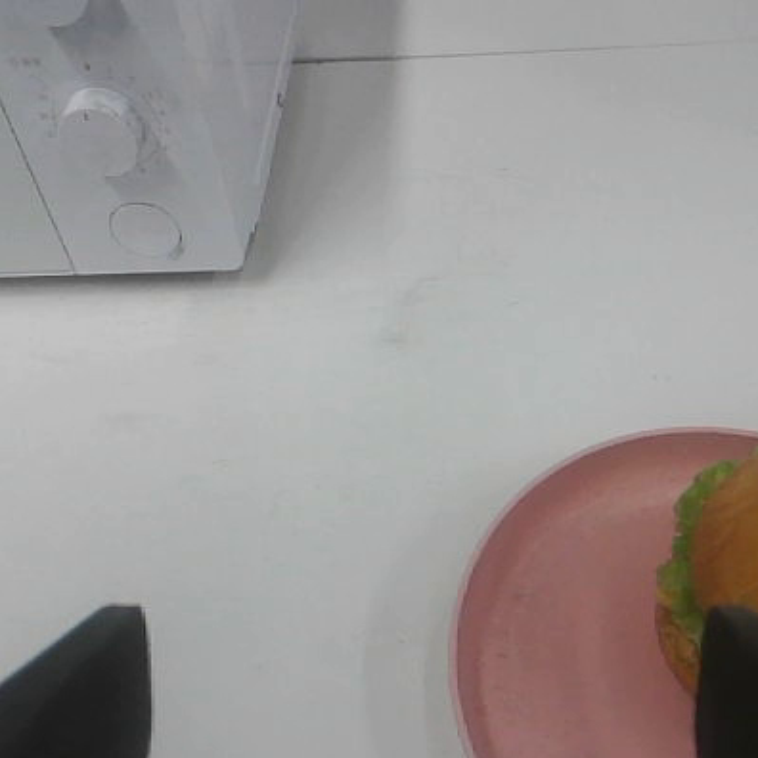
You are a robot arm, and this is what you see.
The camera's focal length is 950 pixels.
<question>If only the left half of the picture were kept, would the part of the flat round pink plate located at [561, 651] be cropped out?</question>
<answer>yes</answer>
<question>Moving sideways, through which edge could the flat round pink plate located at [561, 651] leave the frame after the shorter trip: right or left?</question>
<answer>right</answer>
